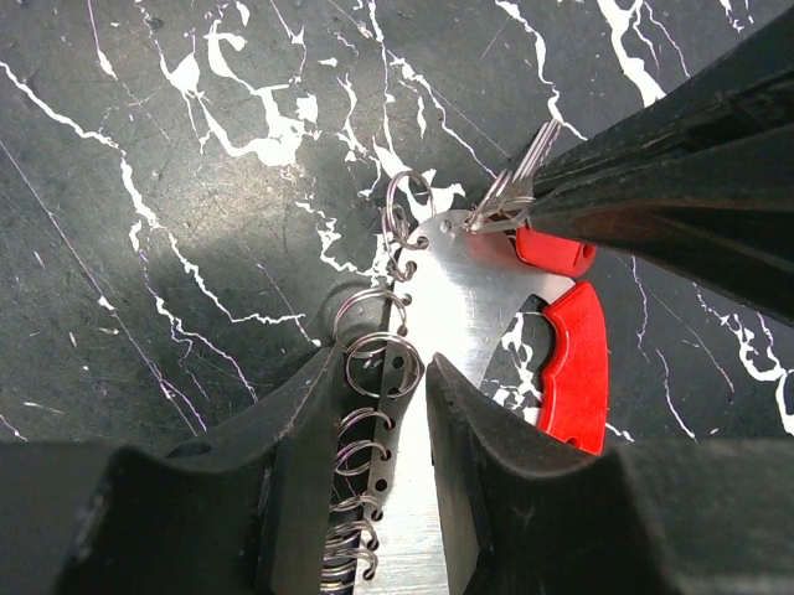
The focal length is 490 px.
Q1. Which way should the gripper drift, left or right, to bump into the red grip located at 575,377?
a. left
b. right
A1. b

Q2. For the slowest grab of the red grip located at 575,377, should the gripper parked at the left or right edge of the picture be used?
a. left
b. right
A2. a

